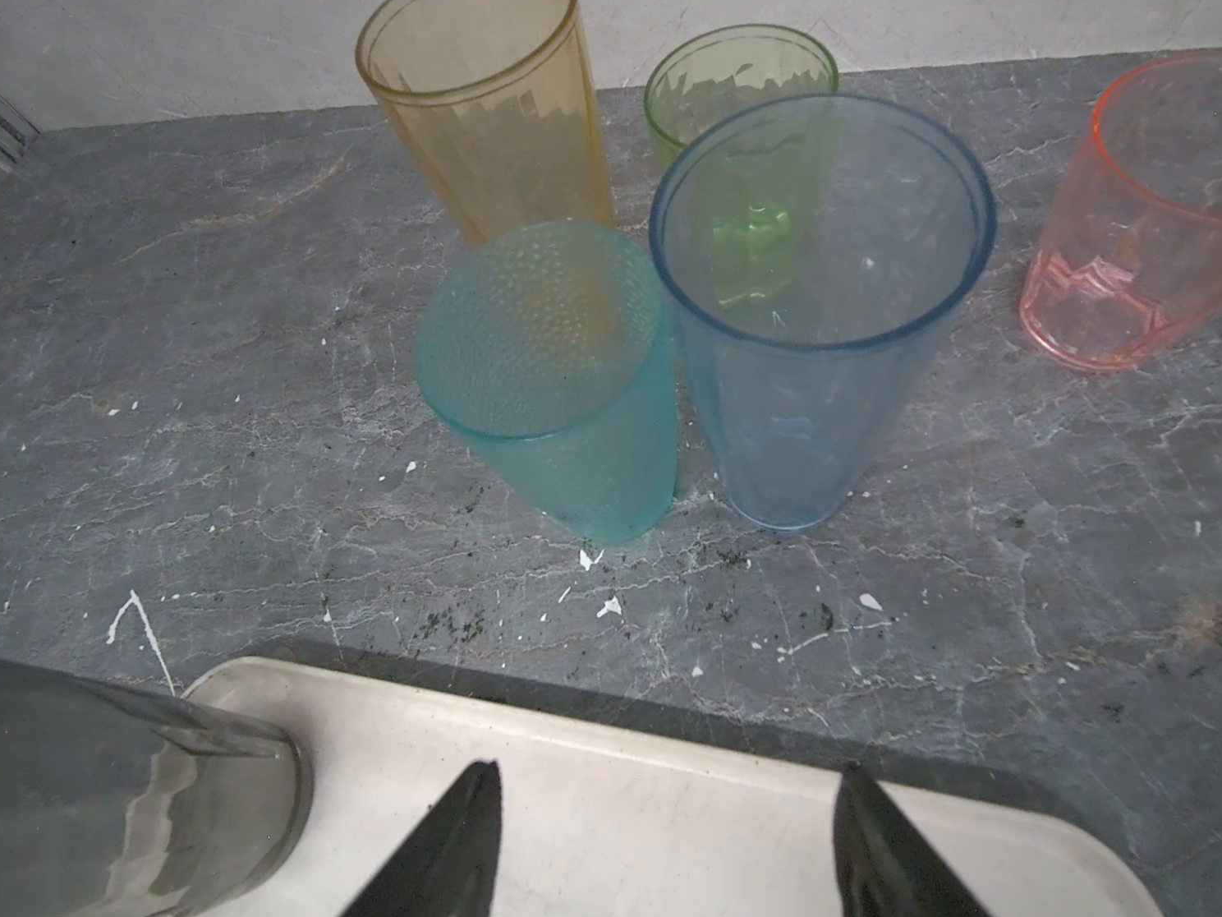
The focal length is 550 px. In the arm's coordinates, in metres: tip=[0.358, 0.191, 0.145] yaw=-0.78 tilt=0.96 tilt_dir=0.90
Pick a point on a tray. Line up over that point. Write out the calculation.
Tray: at (663, 839)
Where the gripper would land: (708, 783)
Gap right in the image ≈ -0.017 m
Gap up in the image ≈ -0.017 m
Image right, in the arm's axes = (cos(yaw), sin(yaw)) = (cos(-0.78), sin(-0.78)) = (0.711, -0.703)
Image up, in the arm's axes = (-sin(yaw), cos(yaw)) = (0.703, 0.711)
Move = gap right · image right + gap up · image up = -0.017 · (0.711, -0.703) + (-0.017) · (0.703, 0.711) = (-0.024, 0.000) m
Target = tip + move = (0.358, 0.191) + (-0.024, 0.000) = (0.334, 0.191) m
Length of the move = √((-0.024)² + 0.000²) = 0.024 m
Already lined up (within 0.02 m)? 0.024 ≥ 0.02, so no
